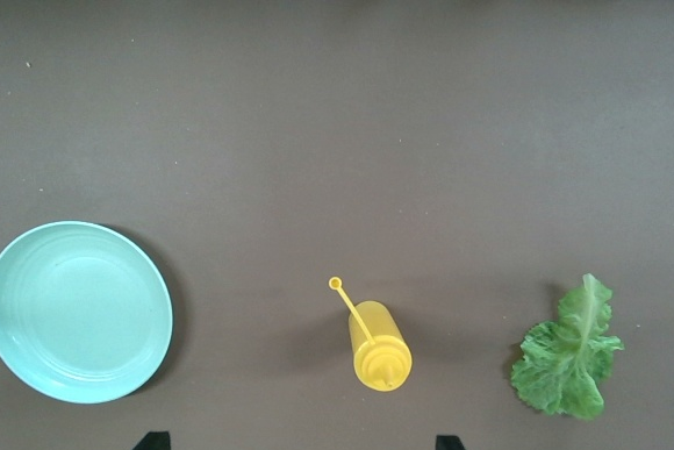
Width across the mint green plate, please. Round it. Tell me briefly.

About 20 cm, judging by the image.

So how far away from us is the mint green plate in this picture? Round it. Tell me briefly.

49 cm, roughly.

